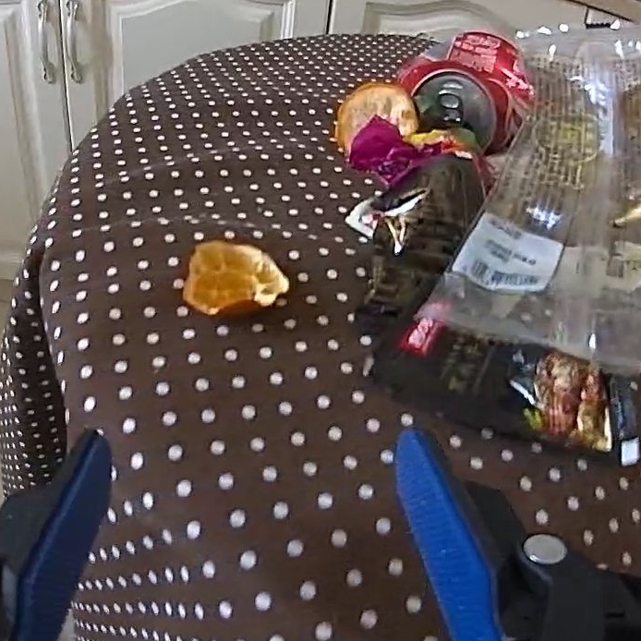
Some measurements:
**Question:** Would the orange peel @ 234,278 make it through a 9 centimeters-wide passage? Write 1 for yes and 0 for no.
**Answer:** 1

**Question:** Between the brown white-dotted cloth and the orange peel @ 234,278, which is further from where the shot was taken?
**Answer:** The orange peel.

